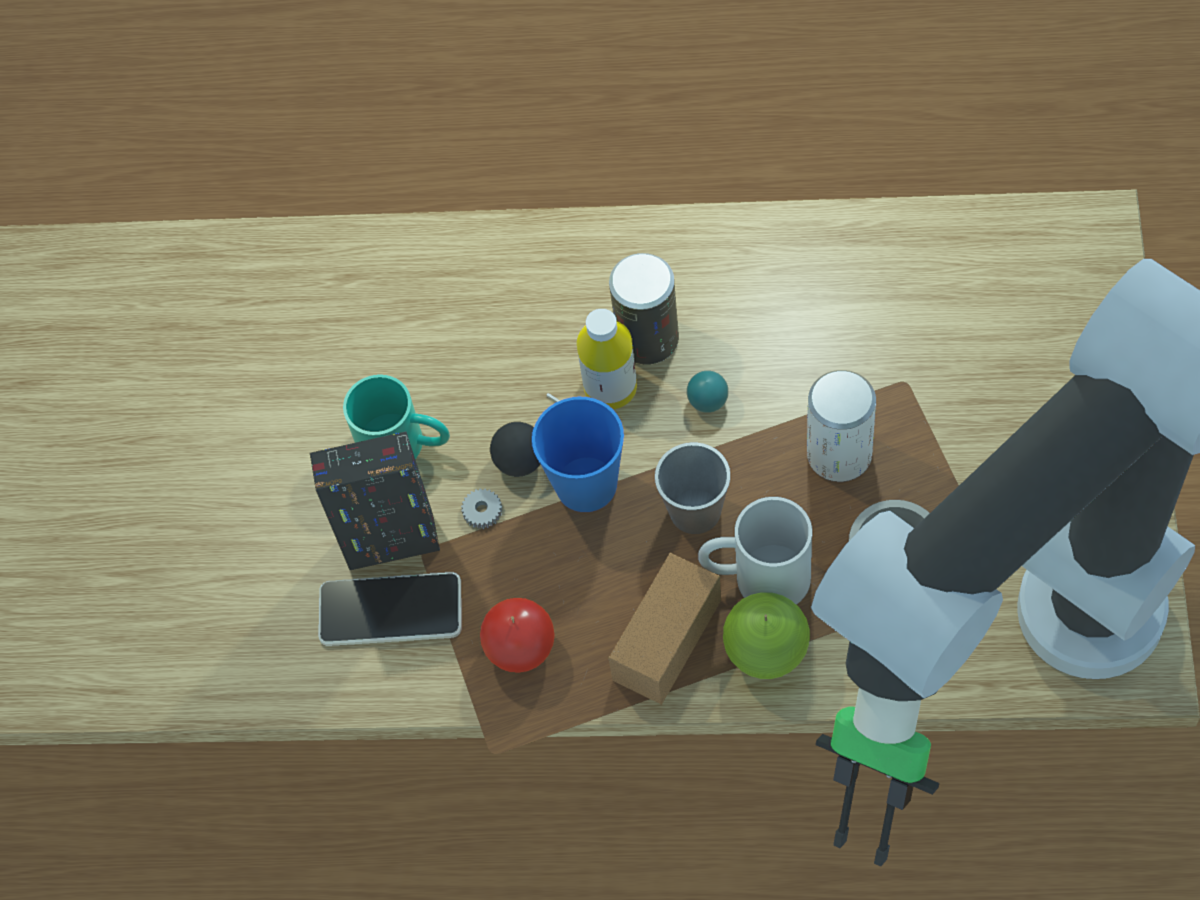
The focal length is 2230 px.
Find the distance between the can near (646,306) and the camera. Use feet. Roughly 7.3 feet
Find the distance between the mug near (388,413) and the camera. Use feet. Roughly 7.6 feet
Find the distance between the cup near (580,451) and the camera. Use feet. Roughly 7.5 feet
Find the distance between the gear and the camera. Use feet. Roughly 7.4 feet
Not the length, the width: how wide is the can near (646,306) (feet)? Roughly 0.2 feet
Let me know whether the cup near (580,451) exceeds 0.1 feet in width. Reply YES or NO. YES
